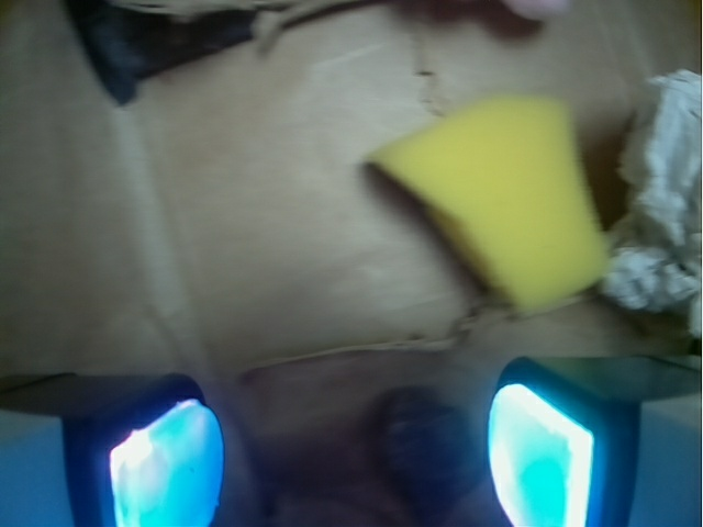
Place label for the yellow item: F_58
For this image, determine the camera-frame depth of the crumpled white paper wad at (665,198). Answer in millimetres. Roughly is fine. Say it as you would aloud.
Seventy-five millimetres
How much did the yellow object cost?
Can't tell from the photo.
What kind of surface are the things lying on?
Worn brown cardboard, it seems.
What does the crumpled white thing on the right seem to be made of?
Paper, it seems.
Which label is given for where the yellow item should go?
The yellow item should go to F_58.
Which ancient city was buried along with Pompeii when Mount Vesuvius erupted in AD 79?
Herculaneum was also buried in that eruption.
